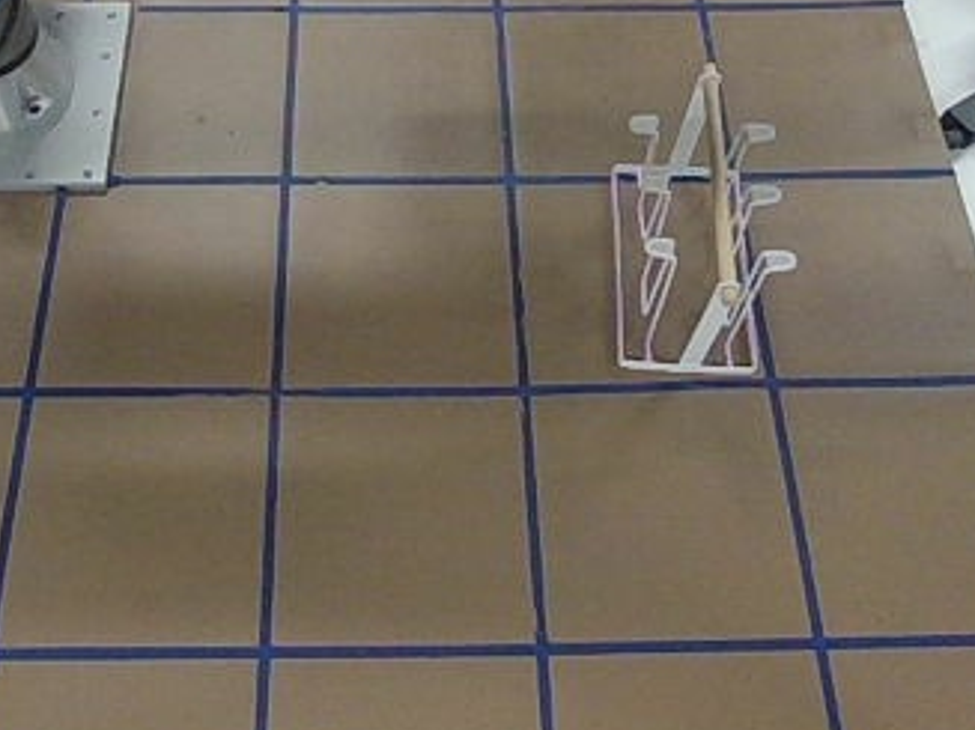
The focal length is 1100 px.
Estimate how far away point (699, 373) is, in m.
1.064
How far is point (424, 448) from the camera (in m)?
1.035
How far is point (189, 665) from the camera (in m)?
0.938
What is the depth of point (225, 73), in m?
1.257
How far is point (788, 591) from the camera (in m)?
0.967
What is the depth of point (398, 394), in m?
1.058
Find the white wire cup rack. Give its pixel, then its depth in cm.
(687, 275), 111.8 cm
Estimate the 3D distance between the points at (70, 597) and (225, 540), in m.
0.142
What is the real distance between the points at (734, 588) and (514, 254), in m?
0.378
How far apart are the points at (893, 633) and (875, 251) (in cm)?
37.9
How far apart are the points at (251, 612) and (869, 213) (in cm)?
74.0
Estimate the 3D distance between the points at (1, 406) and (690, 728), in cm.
68.4
